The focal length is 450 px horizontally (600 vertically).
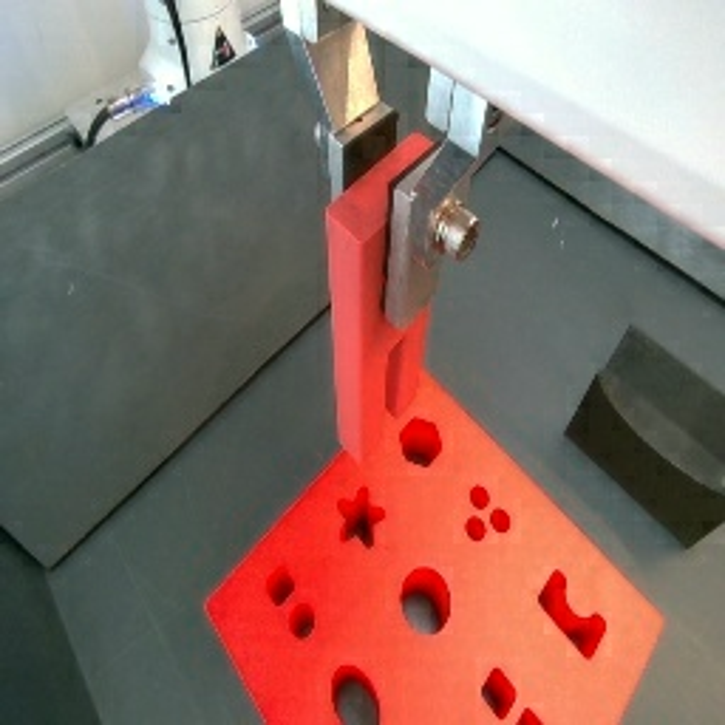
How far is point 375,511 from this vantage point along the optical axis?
1.151ft

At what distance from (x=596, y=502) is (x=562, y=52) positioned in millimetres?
402

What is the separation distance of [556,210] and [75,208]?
0.537 meters

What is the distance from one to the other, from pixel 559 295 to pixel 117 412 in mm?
469

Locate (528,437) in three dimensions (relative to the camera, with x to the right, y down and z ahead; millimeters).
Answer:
(169, 52, 428)

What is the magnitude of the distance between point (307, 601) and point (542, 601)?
0.601ft

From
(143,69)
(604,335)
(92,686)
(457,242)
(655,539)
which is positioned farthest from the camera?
(143,69)

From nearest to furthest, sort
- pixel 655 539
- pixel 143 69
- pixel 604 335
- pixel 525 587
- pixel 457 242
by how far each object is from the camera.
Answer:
pixel 457 242, pixel 525 587, pixel 655 539, pixel 604 335, pixel 143 69

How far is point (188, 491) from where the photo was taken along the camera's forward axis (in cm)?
41.1

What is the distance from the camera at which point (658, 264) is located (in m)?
0.524

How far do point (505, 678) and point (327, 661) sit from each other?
120 mm

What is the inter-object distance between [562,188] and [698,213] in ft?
1.922

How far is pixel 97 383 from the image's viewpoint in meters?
0.380

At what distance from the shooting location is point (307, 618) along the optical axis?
0.327 metres

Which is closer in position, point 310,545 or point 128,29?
point 310,545

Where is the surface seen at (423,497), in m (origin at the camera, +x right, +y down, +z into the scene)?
(0.055, 0.078, 0.349)

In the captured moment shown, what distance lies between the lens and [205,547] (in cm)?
38.7

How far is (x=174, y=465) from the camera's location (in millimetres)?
424

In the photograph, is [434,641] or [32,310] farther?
[32,310]

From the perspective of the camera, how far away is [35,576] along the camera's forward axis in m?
0.367

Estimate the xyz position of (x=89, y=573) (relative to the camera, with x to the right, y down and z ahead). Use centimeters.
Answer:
(-22.9, 13.5, 38.0)

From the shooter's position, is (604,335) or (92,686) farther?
(604,335)

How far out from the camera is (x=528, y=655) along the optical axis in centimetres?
29.8
